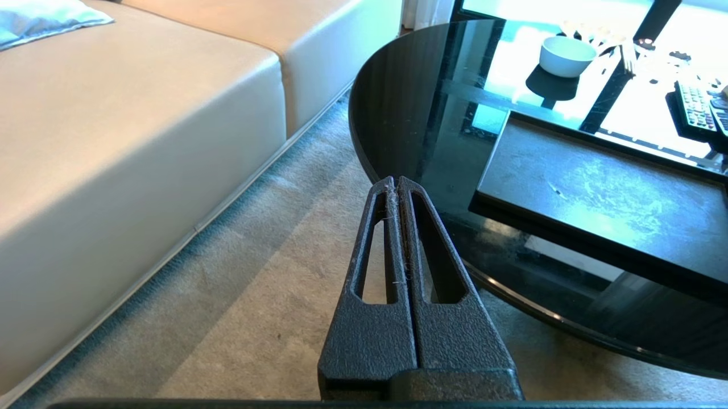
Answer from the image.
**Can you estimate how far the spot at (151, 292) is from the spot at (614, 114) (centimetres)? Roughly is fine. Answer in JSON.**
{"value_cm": 108}

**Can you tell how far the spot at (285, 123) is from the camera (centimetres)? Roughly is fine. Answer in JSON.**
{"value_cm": 105}

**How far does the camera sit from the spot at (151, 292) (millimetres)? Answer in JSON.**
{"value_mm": 887}

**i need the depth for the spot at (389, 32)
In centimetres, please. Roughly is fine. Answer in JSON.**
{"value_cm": 152}

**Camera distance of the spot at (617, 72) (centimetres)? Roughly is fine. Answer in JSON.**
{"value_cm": 84}

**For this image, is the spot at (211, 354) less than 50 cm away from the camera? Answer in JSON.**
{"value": false}

